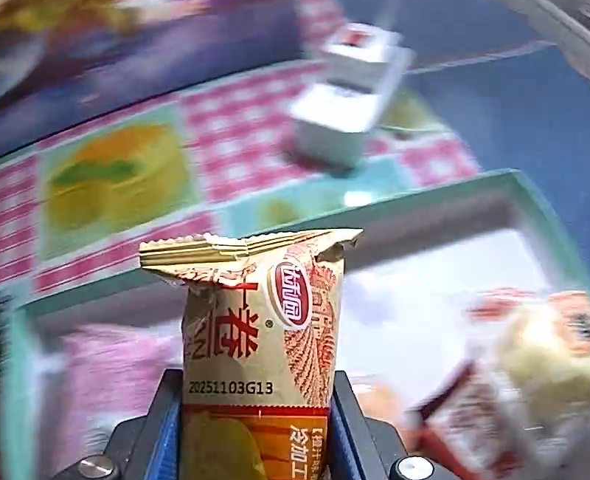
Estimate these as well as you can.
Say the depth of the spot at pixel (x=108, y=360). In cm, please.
The depth is 18.2 centimeters.
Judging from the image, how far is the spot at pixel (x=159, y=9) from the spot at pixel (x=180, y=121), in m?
approx 0.092 meters
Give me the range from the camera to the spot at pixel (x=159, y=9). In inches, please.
The depth is 12.0 inches.
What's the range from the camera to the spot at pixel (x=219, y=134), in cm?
It's about 31.5 centimeters away.
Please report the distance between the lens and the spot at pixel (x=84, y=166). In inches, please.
That's 12.2 inches.
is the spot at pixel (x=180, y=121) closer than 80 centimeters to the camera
Yes.
